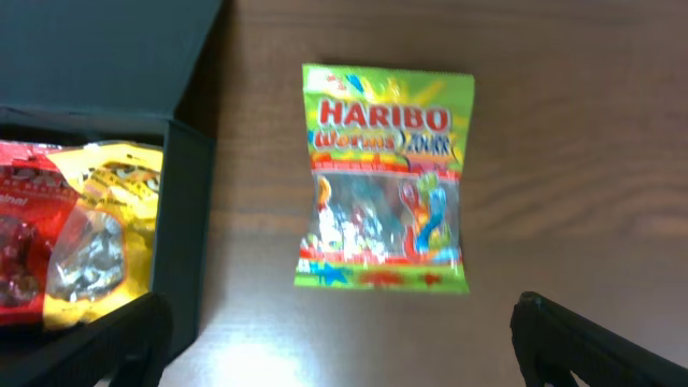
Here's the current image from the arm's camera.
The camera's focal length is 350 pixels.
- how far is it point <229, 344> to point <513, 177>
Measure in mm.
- 293 mm.
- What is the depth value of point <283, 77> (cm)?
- 32.0 cm.
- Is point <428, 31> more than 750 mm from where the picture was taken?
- Nope.
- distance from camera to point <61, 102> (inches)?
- 9.6 in.
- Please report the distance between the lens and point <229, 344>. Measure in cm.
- 30.8 cm.
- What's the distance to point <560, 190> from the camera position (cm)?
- 30.8 cm.
